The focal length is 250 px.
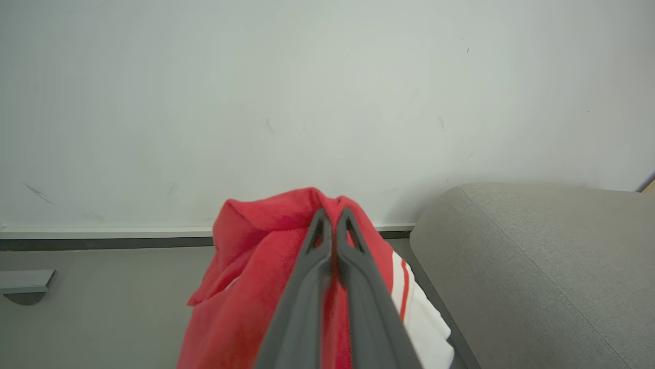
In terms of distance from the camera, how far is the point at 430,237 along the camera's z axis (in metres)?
0.65

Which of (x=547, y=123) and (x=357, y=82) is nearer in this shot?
(x=357, y=82)

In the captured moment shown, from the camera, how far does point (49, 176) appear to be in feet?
1.58

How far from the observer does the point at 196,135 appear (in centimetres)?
51.1

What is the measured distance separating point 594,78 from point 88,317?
140.4cm

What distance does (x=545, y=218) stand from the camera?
0.51 meters

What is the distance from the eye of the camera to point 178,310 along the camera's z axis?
0.55 meters

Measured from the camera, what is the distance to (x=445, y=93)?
1.939 ft

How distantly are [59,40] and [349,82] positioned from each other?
0.50 metres

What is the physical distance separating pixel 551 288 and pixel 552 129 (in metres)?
0.60

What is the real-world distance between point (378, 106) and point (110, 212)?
671 millimetres

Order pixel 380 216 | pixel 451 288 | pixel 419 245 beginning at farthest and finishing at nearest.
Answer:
pixel 380 216 → pixel 419 245 → pixel 451 288

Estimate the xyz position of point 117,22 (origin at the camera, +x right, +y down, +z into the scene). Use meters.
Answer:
(-0.332, -0.274, 0.372)

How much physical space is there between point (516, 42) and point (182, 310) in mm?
977

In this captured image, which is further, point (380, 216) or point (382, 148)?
point (380, 216)

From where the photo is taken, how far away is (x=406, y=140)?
648 millimetres

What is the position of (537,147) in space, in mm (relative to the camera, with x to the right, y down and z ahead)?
(681, -158, 790)

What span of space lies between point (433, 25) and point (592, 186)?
3.750 feet

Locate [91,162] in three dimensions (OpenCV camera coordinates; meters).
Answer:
(-0.480, -0.067, 0.488)

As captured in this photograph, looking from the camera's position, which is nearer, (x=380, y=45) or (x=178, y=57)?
(x=178, y=57)

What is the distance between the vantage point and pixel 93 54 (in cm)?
38.7

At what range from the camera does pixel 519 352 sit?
1.392 ft

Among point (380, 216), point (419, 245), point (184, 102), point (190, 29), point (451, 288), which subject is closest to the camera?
point (190, 29)
